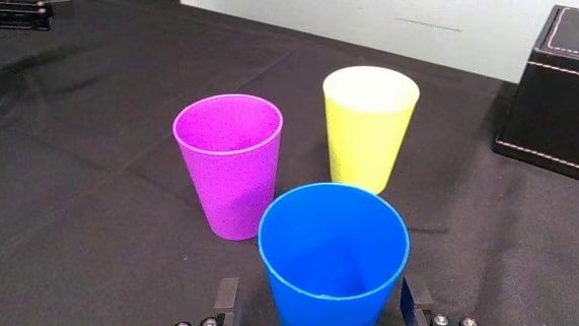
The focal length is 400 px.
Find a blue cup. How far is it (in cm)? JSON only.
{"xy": [333, 261], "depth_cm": 22.0}
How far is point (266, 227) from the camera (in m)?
0.176
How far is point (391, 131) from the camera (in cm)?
25.9
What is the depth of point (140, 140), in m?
0.361
